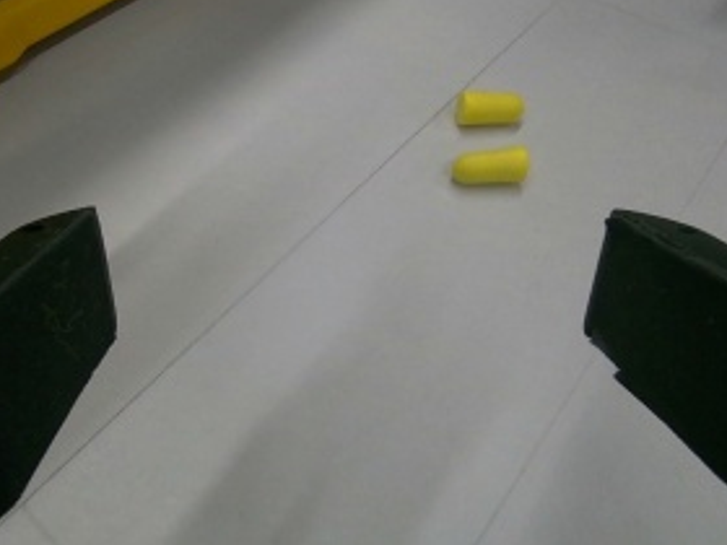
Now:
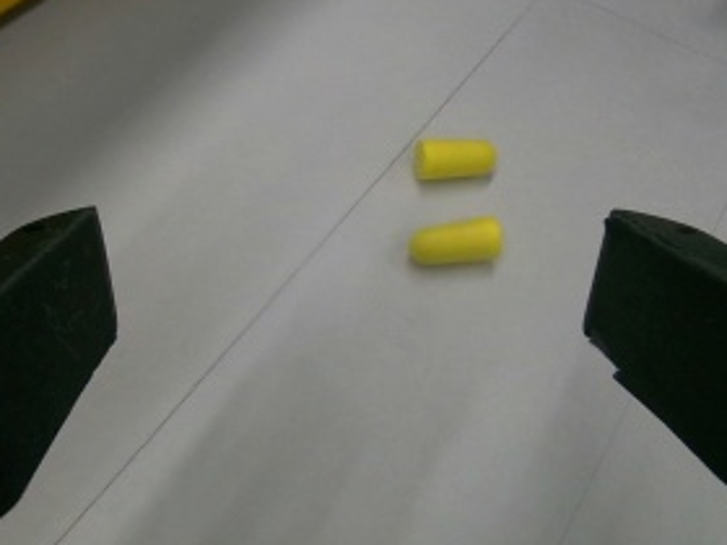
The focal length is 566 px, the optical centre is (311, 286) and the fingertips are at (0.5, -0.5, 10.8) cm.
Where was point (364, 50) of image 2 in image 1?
[414, 32]
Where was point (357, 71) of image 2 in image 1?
[407, 46]
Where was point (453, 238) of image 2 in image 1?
[489, 160]
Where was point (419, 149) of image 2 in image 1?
[460, 99]
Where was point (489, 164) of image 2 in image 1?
[518, 113]
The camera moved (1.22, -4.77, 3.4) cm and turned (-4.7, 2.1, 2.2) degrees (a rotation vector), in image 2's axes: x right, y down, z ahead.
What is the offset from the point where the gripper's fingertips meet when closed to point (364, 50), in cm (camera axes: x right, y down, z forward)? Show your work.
In image 1: (414, 32)
Lens distortion: small
Without the rotation = (414, 32) rotated by (4.7, -2.1, -2.2) degrees = (385, -28)
Disparity in y = -28 - 50 = -78 px
Pixels from centre = -28 - 286 = -314 px
Depth = (focal length * move down - pixels from centre * move ahead) / disparity = (566 * (-4.77) - (-314) * 3.4) / (-78) = (-2699.82 - (-1067.6)) / (-78) = -1632.22 / (-78) = 20.9 cm
Right of the camera = (x - centre x) * depth / focal length = (364 - 311) * 20.9 / 566 = 2.0 cm
Down from the camera = (y - centre y) * depth / focal length = (50 - 286) * 20.9 / 566 = -8.7 cm
Offset = (right, down, depth) - fingertips = (2.0, -8.7, 20.9) - (0.5, -0.5, 10.8) = (1.5, -8.2, 10.1) cm
Would closing now pinch that exact spot? no
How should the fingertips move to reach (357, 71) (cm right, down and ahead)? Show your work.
In image 1: (407, 46)
Lens distortion: small
Without the rotation = (407, 46) rotated by (4.7, -2.1, -2.2) degrees = (379, -13)
Disparity in y = -13 - 71 = -84 px
Pixels from centre = -13 - 286 = -299 px
Depth = (focal length * move down - pixels from centre * move ahead) / disparity = (566 * (-4.77) - (-299) * 3.4) / (-84) = (-2699.82 - (-1016.6)) / (-84) = -1683.22 / (-84) = 20.0 cm
Right of the camera = (x - centre x) * depth / focal length = (357 - 311) * 20.0 / 566 = 1.6 cm
Down from the camera = (y - centre y) * depth / focal length = (71 - 286) * 20.0 / 566 = -7.6 cm
Offset = (right, down, depth) - fingertips = (1.6, -7.6, 20.0) - (0.5, -0.5, 10.8) = (1.1, -7.1, 9.2) cm
Would closing now pinch that exact spot? no
